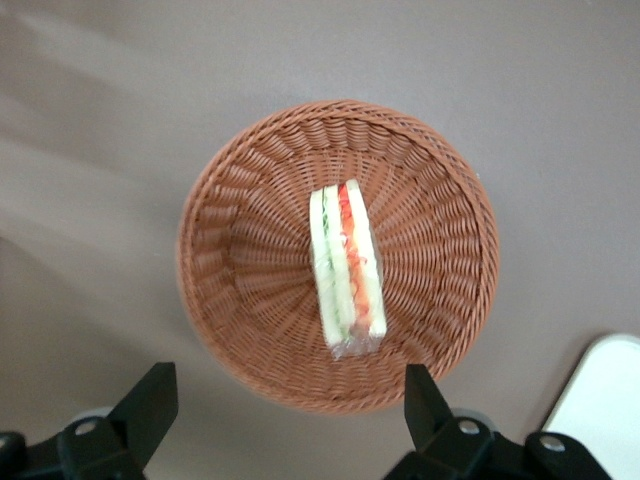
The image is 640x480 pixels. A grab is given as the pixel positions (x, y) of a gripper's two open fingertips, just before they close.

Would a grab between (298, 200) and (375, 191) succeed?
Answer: No

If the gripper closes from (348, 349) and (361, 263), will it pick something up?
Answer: No

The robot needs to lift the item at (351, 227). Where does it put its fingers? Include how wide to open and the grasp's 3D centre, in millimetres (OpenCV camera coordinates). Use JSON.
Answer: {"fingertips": [[307, 300], [393, 287]], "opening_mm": 70, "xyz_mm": [22, 39, 312]}

